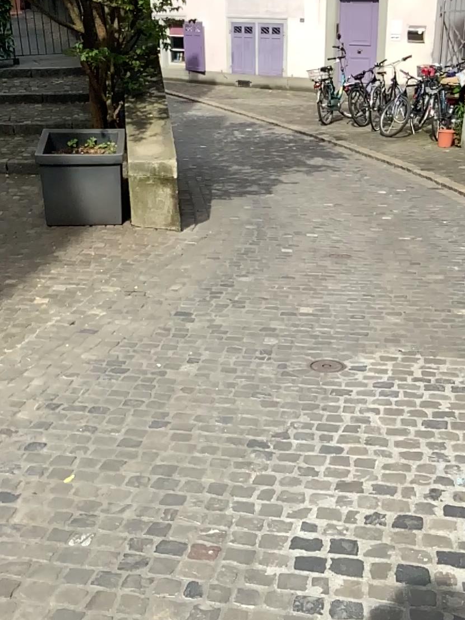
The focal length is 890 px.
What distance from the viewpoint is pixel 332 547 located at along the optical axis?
278 centimetres

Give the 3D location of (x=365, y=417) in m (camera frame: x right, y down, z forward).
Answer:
(0.56, 0.45, 3.74)

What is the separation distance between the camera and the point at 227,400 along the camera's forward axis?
3.94 meters

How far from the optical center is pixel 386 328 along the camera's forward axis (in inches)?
192

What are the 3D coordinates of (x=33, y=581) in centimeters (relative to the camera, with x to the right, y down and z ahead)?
(-59, 81, 262)

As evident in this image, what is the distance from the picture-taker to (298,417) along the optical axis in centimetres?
375

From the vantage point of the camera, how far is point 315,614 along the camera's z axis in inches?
96.8

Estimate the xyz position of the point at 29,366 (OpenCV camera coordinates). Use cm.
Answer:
(-99, 28, 434)

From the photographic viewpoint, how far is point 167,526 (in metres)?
2.93

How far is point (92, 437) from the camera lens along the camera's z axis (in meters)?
3.58

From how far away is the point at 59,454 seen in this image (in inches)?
135

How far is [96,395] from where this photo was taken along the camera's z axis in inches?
157
